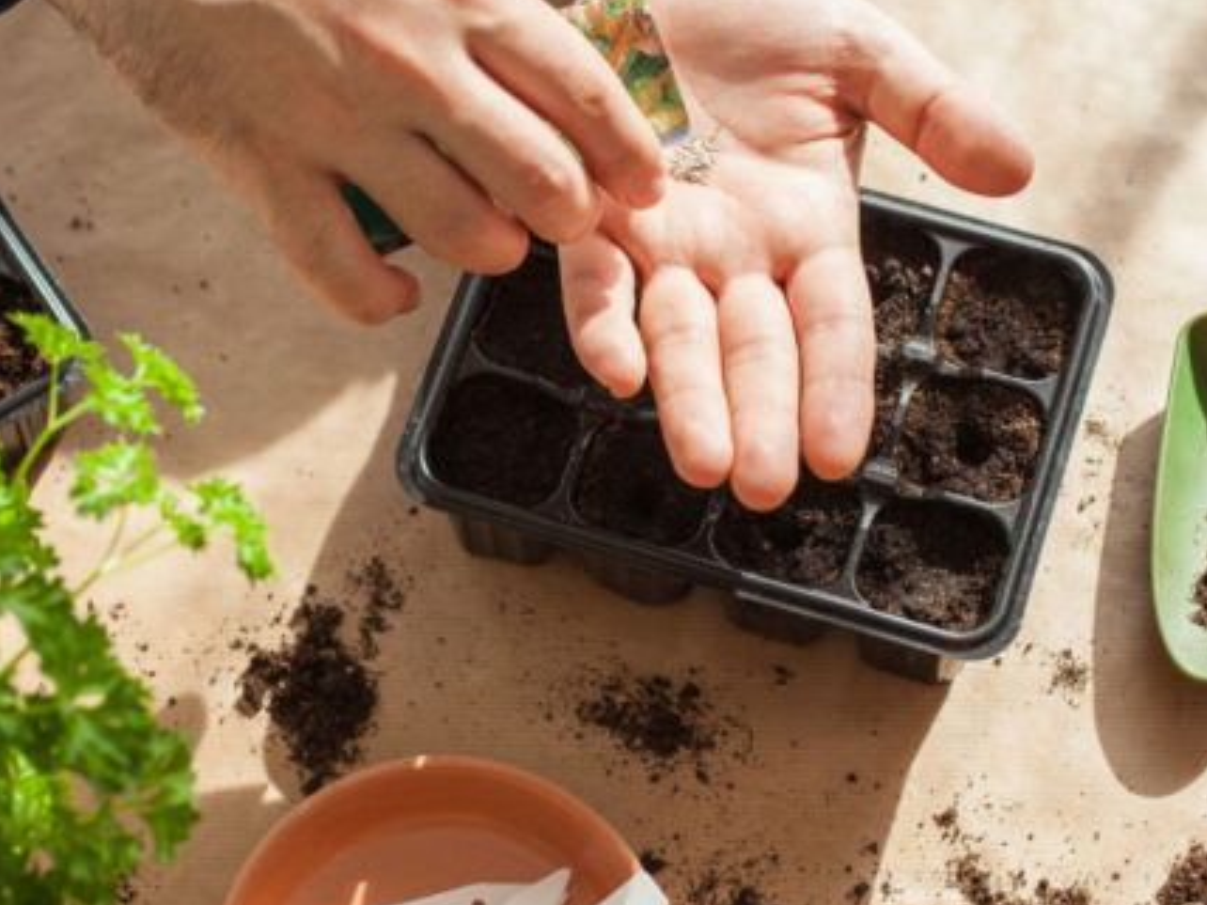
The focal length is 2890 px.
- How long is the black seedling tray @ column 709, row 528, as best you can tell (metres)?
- 0.208 m.
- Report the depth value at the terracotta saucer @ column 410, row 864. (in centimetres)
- 89.9 cm.
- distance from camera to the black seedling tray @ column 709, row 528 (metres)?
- 0.878 m.
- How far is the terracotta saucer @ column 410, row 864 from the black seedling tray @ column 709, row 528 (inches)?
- 5.5 in.
